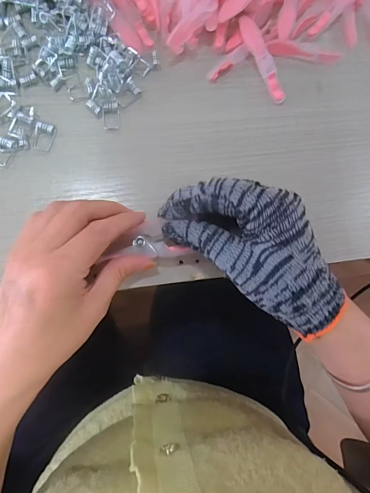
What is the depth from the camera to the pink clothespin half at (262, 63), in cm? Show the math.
Edge pixels: (242, 15), (281, 102)
Real size across the view ≈ 8.4 cm
Apparent size = √((281 − 242)² + (102 − 15)²) = 95 px
Focal length ≈ 340 px
Distance = focal length × real size ÷ apparent size = 340 × 8.4 ÷ 95 = 30.1 cm
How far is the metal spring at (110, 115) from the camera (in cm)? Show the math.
Edge pixels: (110, 101), (111, 130)
Real size across the view ≈ 2.5 cm
Apparent size = √((111 − 110)² + (130 − 101)²) = 29 px
Distance = focal length × real size ÷ apparent size = 340 × 2.5 ÷ 29 = 29.3 cm
